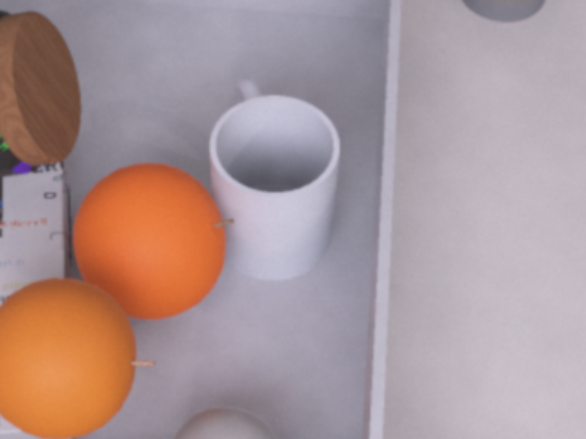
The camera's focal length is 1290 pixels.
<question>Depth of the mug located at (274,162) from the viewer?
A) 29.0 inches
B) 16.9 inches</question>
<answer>A)</answer>
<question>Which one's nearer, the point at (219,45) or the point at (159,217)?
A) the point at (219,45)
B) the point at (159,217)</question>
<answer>B)</answer>
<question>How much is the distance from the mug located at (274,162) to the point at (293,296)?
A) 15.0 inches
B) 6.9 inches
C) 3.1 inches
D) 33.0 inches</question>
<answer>C)</answer>
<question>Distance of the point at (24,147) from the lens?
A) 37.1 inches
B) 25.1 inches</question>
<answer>B)</answer>
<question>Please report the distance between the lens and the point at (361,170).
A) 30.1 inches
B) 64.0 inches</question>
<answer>A)</answer>
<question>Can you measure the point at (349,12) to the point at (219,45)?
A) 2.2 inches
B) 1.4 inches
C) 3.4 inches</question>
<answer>C)</answer>
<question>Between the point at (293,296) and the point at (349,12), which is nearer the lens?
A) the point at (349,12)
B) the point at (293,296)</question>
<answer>B)</answer>
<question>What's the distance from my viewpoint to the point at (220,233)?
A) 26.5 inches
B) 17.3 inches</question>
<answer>A)</answer>
